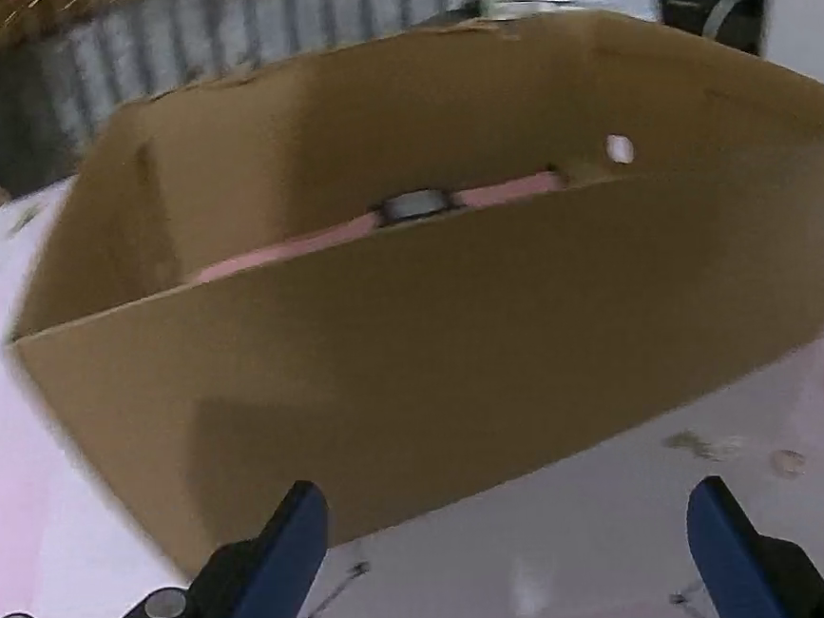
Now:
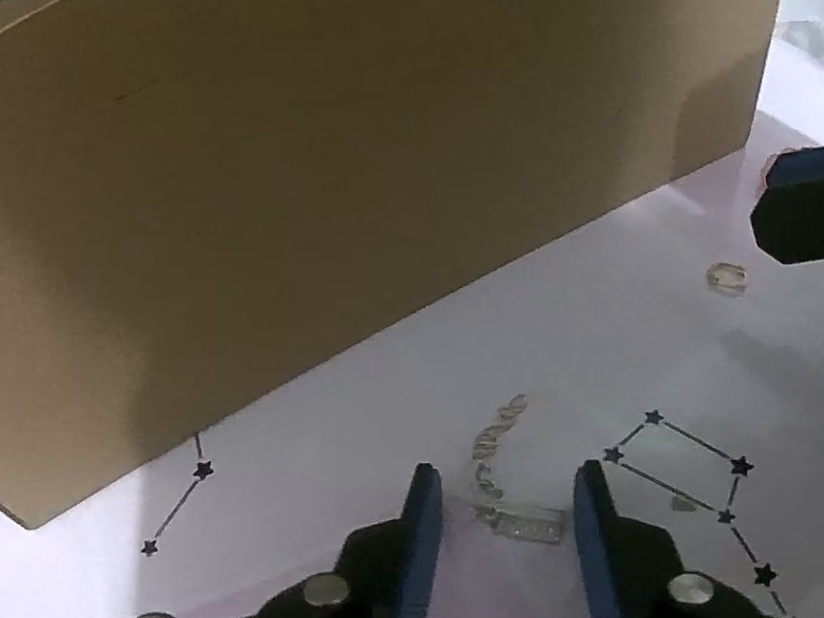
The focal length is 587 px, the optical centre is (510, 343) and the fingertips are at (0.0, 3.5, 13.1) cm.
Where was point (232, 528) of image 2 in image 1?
[381, 616]
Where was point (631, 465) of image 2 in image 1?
[691, 608]
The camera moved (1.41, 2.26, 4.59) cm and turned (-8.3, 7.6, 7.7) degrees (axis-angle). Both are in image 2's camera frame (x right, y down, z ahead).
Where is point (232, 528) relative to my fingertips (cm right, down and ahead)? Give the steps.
Match in image 1: (381, 616)
Lens distortion: too large to triangulate
Estimated depth ≈ 12.2 cm
Right of the camera ≈ -6.6 cm
Down from the camera ≈ 4.4 cm
Offset = (right, down, depth) - fingertips = (-6.6, 4.4, 12.2) - (0.0, 3.5, 13.1) = (-6.6, 0.9, -0.9) cm
Would the fingertips close on that exact spot? no
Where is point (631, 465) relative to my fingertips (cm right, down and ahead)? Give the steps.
Match in image 1: (691, 608)
Lens distortion: too large to triangulate
Estimated depth ≈ 13.2 cm
Right of the camera = (x - centre x) * depth / focal length = (631 - 510) * 13.2 / 587 = 2.7 cm
Down from the camera = (y - centre y) * depth / focal length = (465 - 343) * 13.2 / 587 = 2.7 cm
Offset = (right, down, depth) - fingertips = (2.7, 2.7, 13.2) - (0.0, 3.5, 13.1) = (2.7, -0.8, 0.1) cm
Would the fingertips close on that exact spot? maybe
